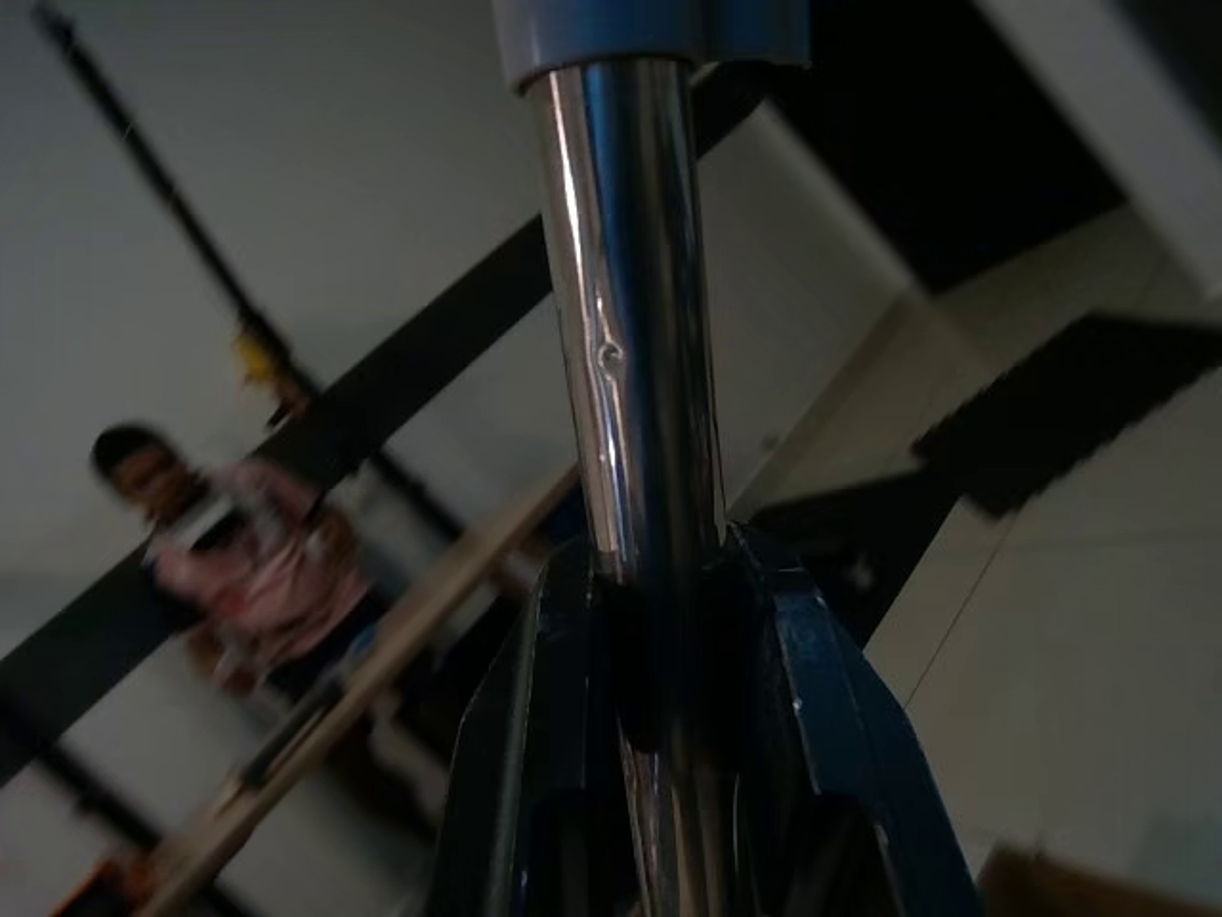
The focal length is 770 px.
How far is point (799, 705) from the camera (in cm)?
6.7
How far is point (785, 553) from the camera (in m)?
0.09
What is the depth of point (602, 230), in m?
0.08
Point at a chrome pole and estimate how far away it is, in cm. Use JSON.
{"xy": [621, 214], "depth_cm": 7.8}
